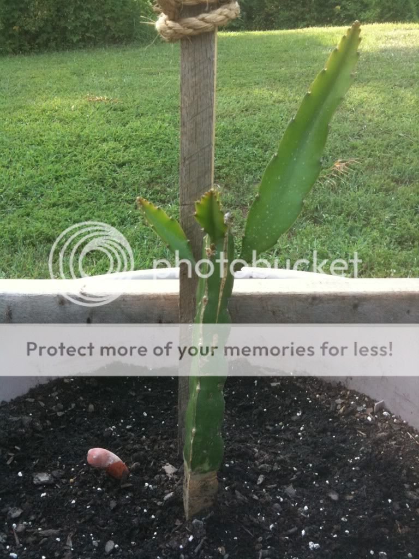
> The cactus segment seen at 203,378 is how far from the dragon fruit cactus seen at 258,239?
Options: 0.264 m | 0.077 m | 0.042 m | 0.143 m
0.143 m
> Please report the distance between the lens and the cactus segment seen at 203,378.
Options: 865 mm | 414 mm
865 mm
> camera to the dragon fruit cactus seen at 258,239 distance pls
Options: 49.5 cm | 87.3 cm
87.3 cm
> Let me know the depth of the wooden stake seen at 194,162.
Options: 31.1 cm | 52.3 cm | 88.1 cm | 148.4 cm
88.1 cm
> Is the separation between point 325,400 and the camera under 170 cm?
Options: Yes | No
Yes
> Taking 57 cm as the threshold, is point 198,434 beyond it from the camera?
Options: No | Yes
Yes
